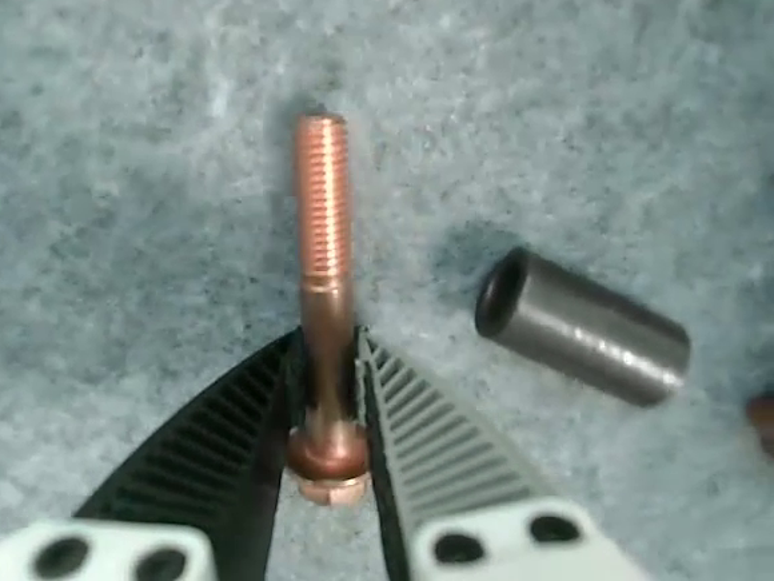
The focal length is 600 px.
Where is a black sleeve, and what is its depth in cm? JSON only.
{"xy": [582, 327], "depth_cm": 10.5}
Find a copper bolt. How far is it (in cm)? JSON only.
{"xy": [322, 221], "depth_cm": 10.4}
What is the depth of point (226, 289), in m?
0.120
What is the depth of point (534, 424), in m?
0.129
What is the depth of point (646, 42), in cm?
10.0
